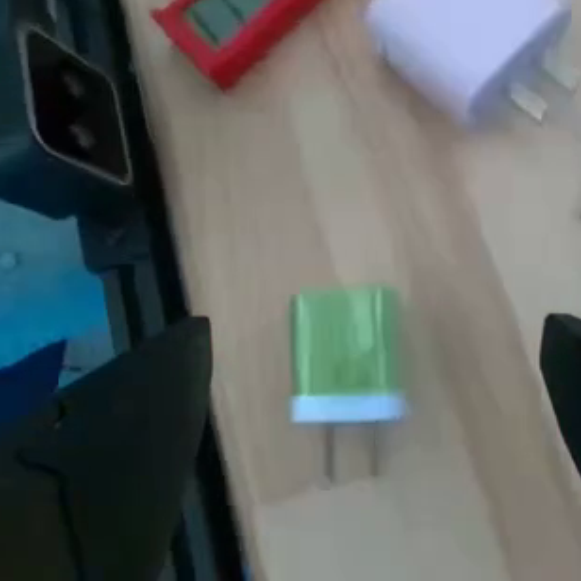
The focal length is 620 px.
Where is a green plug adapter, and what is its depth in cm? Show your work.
Location: (344, 351)
Edges: (293, 386), (400, 378)
Span in the image = √((400 - 293)² + (386 - 378)²) = 107 px
Physical span ≈ 2.8 cm
Depth = focal length · physical span / span in the image = 620 · 2.8 / 107 = 16.2 cm
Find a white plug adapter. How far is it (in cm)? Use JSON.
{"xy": [466, 19], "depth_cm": 17.1}
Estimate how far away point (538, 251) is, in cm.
18.0
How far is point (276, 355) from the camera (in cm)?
19.3
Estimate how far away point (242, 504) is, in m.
0.187
